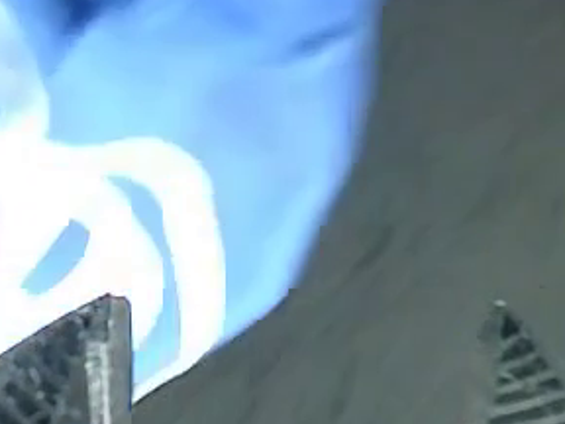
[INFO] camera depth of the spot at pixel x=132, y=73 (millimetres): 215
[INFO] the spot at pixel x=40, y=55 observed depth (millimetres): 212
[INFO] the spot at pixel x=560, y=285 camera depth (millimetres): 246
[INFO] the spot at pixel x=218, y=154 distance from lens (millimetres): 222
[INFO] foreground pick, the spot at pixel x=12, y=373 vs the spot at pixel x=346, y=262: spot at pixel x=12, y=373
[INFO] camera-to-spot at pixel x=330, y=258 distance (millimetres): 236
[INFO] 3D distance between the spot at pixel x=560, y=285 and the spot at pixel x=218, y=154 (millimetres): 96
